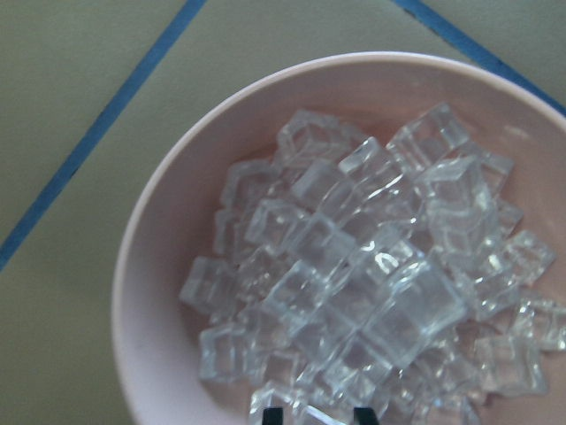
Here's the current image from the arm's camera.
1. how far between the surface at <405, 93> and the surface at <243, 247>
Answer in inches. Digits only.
4.1
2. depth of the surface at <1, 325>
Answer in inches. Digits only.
10.6
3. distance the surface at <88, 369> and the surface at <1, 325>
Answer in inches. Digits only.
2.6
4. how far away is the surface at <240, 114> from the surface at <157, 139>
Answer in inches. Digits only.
4.4
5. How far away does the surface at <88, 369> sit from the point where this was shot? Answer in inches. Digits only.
10.4
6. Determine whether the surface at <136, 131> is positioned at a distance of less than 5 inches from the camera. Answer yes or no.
no
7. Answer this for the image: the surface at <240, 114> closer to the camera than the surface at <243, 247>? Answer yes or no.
yes
